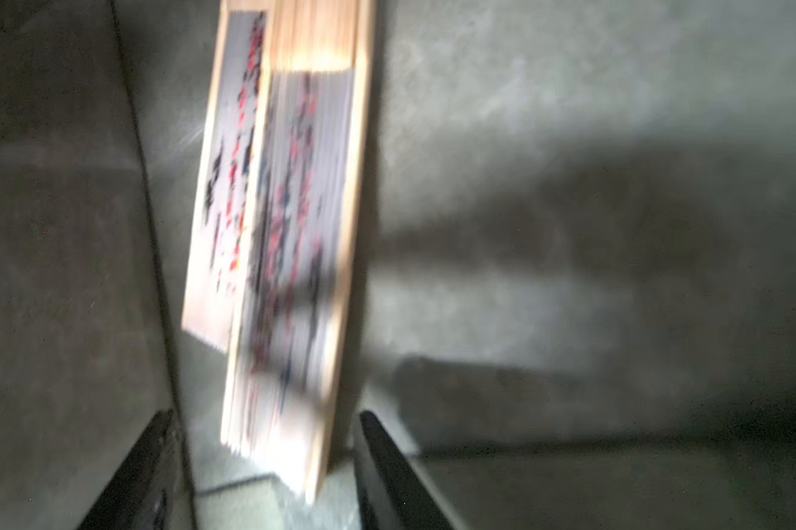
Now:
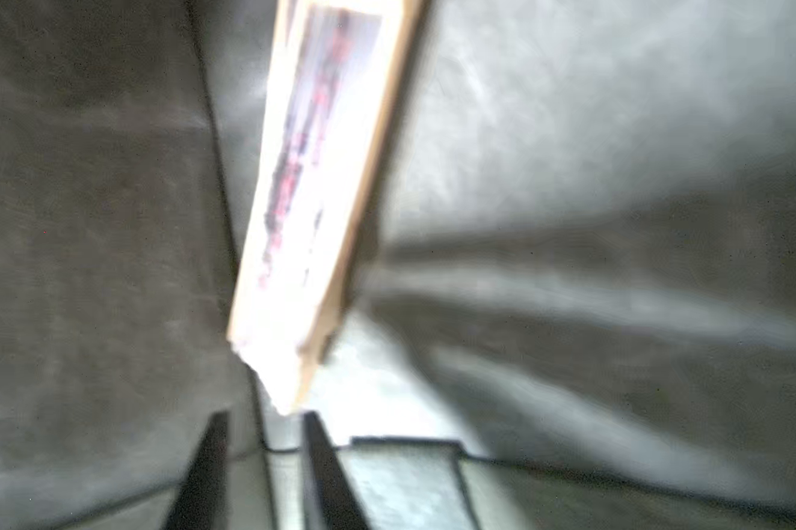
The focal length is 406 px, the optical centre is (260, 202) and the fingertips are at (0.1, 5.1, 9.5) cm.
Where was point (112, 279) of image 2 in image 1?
[34, 317]
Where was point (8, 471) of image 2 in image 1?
out of view
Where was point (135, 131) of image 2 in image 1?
[62, 169]
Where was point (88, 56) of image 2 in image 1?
[15, 93]
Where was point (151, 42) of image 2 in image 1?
[82, 86]
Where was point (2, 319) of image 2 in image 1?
out of view
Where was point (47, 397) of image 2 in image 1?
out of view
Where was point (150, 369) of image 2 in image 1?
[74, 410]
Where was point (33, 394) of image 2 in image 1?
out of view
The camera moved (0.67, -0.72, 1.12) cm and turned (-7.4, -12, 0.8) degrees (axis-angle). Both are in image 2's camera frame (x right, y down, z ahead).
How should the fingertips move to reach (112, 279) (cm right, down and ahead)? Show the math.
In image 1: (34, 317)
Lens distortion: small
Corrected for the turn = (34, 317) rotated by (7.4, 12, -0.8) degrees = (140, 257)
Parallax in x = 140 - 112 = 28 px
Pixels from centre = 140 - 260 = -120 px
Depth = (focal length * move right - pixels from centre * move ahead) / parallax = (406 * 0.67 - (-120) * 1.12) / 28 = (272.02 - (-134.4)) / 28 = 406.42 / 28 = 14.5 cm
Right of the camera: about -5.3 cm
Down from the camera: about 2.6 cm
From the fingertips = (right, down, depth) - fingertips = (-5.3, 2.6, 14.5) - (0.1, 5.1, 9.5) = (-5.4, -2.5, 5.0) cm
Between the fingers? no
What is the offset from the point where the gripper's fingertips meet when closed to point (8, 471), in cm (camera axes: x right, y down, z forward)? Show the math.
In image 1: out of view, so can't triangulate
Estimated depth: about 10.1 cm
Right of the camera: about -6.3 cm
Down from the camera: about 6.3 cm
From the fingertips = (right, down, depth) - fingertips = (-6.3, 6.3, 10.1) - (0.1, 5.1, 9.5) = (-6.4, 1.2, 0.6) cm
Between the fingers? no
